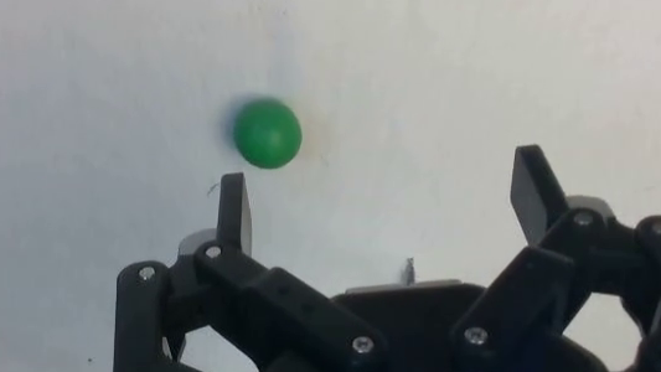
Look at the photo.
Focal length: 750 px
Query: how wide the green ball is?
Result: Approx. 42 mm.
Query: i need the depth for the green ball
Result: Approx. 460 mm.
